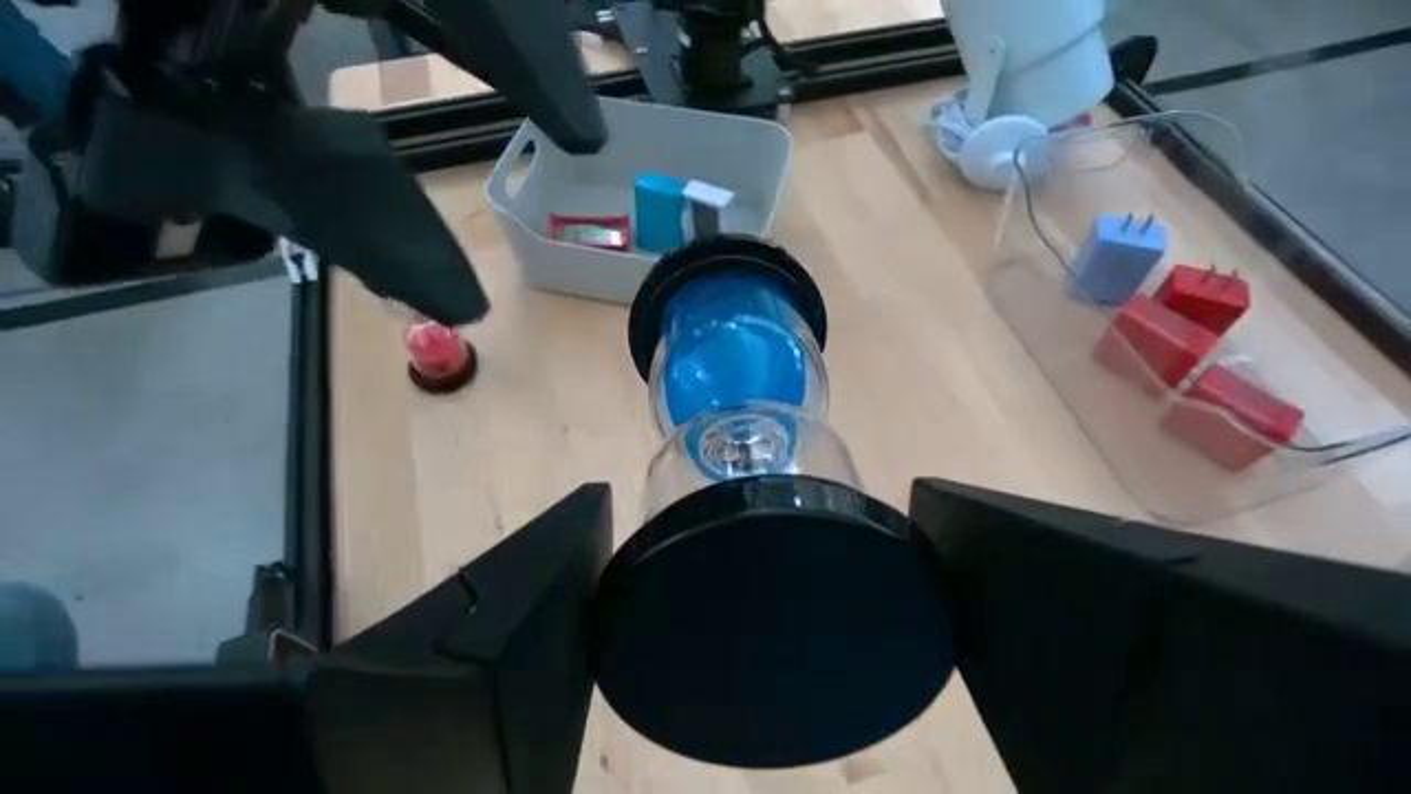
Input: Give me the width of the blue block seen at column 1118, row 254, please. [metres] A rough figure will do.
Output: about 0.05 m
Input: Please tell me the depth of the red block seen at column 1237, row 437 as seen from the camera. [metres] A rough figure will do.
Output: about 0.43 m
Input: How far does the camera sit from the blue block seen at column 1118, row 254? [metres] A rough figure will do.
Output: about 0.49 m
